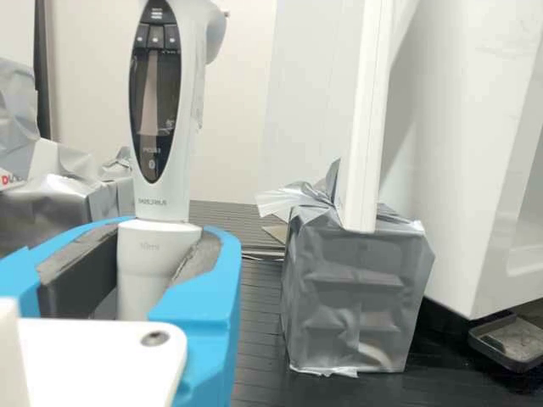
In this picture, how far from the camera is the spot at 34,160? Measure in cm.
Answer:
~29.5 centimetres
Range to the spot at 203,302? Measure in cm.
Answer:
~8.3 centimetres
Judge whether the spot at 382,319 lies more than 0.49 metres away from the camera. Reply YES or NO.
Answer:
NO
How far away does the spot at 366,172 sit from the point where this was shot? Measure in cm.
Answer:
~23.9 centimetres
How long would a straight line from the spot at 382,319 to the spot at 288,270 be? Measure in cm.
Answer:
~7.9 centimetres
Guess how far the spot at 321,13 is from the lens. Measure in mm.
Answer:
~425 millimetres
